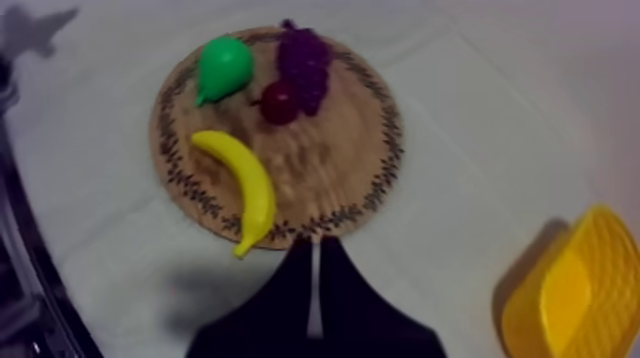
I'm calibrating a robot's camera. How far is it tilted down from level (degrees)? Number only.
66
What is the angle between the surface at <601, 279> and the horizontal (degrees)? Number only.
79
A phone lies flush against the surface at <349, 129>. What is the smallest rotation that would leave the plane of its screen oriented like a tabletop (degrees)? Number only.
7
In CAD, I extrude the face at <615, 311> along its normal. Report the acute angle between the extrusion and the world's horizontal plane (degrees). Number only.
16
